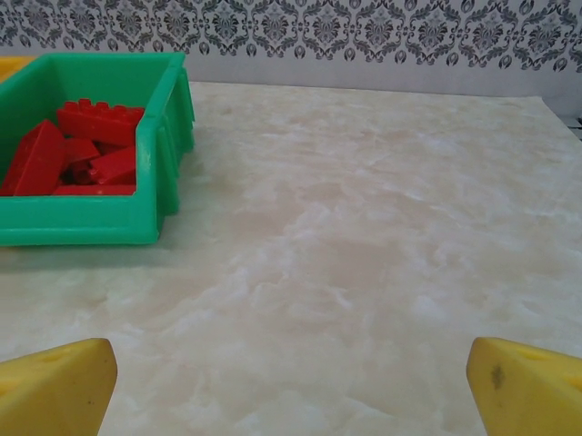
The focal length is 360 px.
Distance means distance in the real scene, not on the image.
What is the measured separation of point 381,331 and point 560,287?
12.1cm

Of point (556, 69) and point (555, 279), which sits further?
point (556, 69)

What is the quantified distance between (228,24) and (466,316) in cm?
39.8

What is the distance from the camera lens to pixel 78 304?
0.686ft

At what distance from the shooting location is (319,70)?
0.44 meters

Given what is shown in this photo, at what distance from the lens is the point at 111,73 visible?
0.30m

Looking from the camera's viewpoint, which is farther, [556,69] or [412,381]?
[556,69]

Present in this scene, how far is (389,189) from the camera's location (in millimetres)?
294

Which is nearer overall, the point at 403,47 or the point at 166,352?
the point at 166,352

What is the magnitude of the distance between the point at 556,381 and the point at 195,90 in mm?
458

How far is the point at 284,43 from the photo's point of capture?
1.392 feet

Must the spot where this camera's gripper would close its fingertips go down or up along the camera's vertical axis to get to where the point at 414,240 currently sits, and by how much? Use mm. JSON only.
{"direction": "up", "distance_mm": 22}

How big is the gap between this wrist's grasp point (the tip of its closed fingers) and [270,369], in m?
0.10

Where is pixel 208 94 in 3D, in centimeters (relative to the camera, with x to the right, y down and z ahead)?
(-10.1, -15.5, 43.6)

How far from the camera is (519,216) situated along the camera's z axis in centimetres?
27.0

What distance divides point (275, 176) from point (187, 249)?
0.337 feet

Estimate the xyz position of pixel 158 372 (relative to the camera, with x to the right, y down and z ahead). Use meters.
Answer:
(-0.067, 0.076, 0.179)

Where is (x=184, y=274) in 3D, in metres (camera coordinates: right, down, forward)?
(-0.068, 0.034, 0.227)

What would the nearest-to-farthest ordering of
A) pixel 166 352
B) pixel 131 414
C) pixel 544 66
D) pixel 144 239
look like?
pixel 131 414 → pixel 166 352 → pixel 144 239 → pixel 544 66

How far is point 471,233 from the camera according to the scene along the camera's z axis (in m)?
0.26

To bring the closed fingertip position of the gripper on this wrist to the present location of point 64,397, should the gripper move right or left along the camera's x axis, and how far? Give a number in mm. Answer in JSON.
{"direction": "left", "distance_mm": 48}

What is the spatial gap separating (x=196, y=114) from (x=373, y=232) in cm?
24.9

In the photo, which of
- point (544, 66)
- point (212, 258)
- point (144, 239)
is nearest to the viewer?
point (144, 239)

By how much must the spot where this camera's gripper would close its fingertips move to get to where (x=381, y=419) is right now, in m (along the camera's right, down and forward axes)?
(0.041, 0.056, 0.070)

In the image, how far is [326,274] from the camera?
22.7 centimetres

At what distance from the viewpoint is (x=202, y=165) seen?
32.0 cm

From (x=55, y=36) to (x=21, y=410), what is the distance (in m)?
0.54
